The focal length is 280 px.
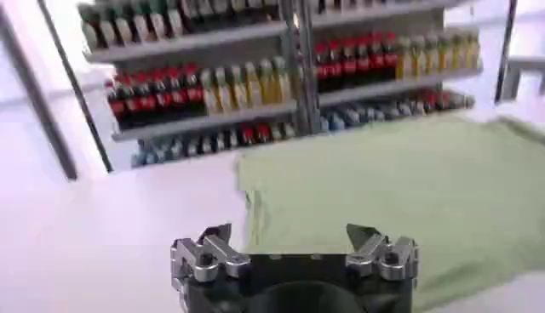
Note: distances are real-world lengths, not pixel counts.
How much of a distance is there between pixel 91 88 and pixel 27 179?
2.876ft

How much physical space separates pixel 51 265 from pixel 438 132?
29.46 inches

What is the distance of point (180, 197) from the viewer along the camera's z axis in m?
0.522

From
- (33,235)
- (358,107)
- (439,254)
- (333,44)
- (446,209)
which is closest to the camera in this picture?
(439,254)

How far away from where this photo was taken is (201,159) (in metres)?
0.676

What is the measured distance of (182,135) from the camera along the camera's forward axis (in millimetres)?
1558

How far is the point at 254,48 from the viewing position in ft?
5.066

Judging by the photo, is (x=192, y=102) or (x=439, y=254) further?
(x=192, y=102)

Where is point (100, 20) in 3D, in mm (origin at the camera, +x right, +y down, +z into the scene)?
(-739, -595, 1188)

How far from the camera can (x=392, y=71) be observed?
1.427 metres

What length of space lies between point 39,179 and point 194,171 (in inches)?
77.54

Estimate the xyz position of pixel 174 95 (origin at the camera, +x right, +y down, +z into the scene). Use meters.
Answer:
(-0.459, -0.298, 1.296)

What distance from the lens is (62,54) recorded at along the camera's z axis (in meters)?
1.092

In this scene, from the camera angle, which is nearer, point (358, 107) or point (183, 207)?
point (183, 207)

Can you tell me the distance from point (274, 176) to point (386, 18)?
1495mm

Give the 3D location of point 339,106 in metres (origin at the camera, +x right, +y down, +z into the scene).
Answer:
(0.379, -0.307, 1.614)

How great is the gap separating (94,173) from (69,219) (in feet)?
5.712

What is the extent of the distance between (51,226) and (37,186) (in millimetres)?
1932

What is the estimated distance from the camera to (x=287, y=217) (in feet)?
1.370

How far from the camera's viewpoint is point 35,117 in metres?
1.798

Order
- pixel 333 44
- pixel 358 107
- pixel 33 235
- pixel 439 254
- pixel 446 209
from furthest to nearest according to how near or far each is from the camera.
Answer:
1. pixel 358 107
2. pixel 333 44
3. pixel 33 235
4. pixel 446 209
5. pixel 439 254

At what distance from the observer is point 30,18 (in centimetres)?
162.6

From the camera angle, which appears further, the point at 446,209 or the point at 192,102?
the point at 192,102
